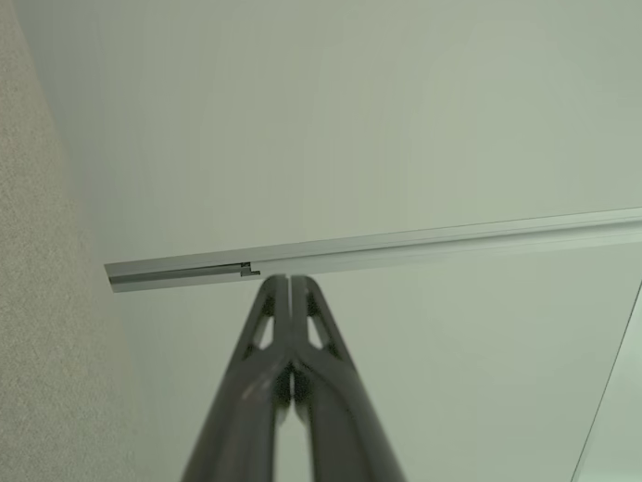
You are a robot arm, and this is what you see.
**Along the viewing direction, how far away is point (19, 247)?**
Around 26.7 cm.

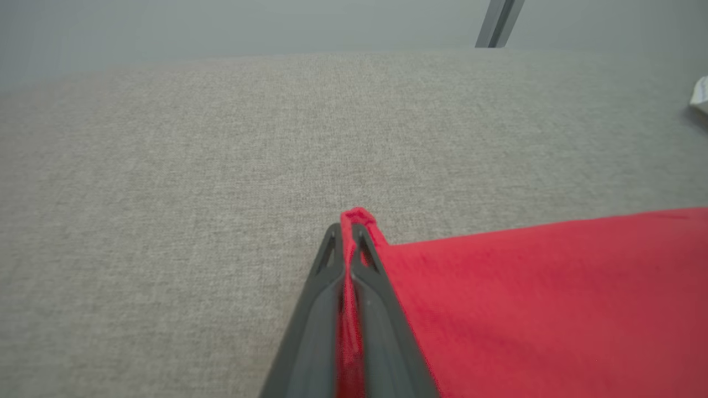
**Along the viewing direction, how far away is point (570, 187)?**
Around 12.7 cm.

